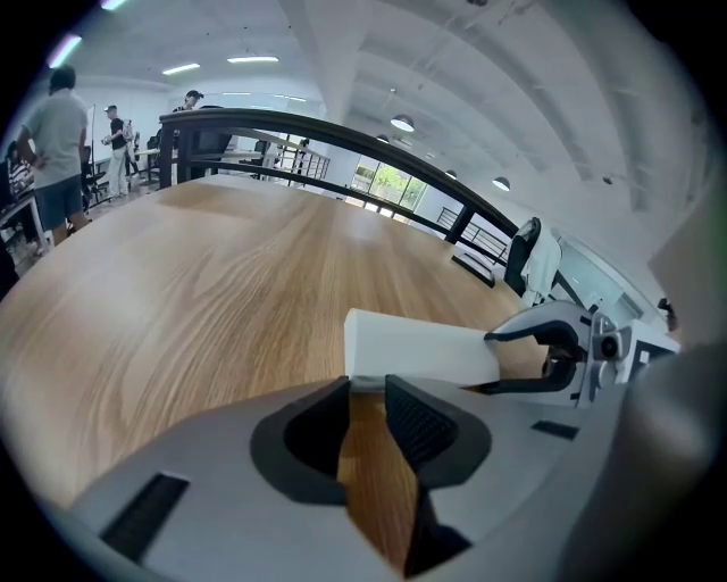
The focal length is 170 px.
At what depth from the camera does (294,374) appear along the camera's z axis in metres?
0.108

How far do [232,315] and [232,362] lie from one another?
4.3cm

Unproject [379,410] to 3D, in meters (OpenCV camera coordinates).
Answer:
(0.012, 0.083, 0.106)

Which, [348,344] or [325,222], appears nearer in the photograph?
[348,344]

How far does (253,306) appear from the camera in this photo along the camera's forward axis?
13.9 cm

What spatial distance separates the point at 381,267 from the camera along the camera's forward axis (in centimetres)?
27.9

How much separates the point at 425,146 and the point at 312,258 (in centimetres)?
692.0

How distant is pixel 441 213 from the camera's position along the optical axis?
6048 millimetres

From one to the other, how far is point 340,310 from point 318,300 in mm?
25

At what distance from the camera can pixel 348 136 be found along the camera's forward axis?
1.709 ft

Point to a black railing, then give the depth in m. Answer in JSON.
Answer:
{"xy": [341, 135], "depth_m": 0.515}

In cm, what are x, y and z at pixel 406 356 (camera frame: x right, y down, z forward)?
(3.3, 5.0, 12.6)

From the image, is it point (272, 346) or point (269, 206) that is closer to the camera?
point (272, 346)

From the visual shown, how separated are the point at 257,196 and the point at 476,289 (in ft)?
1.968

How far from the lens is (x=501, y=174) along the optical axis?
409.7cm

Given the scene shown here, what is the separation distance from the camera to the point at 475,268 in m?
0.475

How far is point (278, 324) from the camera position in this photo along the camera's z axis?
13.4 cm

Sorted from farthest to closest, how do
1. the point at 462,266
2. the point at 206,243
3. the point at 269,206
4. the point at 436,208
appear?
the point at 436,208 > the point at 462,266 > the point at 269,206 > the point at 206,243
